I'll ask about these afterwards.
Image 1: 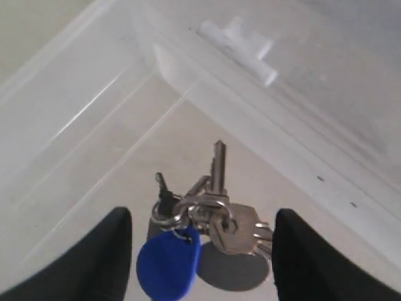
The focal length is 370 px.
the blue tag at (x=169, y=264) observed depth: 18.2 cm.
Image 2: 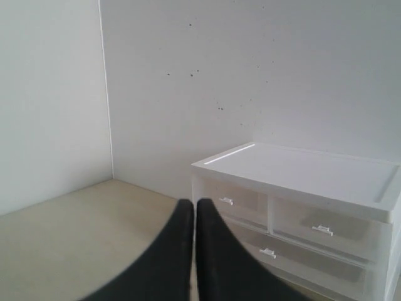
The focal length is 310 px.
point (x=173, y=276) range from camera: 6.7 cm.
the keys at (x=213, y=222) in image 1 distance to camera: 18.8 cm.
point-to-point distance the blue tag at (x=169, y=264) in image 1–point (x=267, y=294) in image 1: 11.0 cm.
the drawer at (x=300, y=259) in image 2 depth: 51.8 cm.
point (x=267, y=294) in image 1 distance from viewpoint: 26.1 cm.
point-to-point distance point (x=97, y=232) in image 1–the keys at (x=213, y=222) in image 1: 9.7 cm.
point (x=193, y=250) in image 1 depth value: 18.2 cm.
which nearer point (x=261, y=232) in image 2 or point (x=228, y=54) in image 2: Point (x=261, y=232) in image 2.
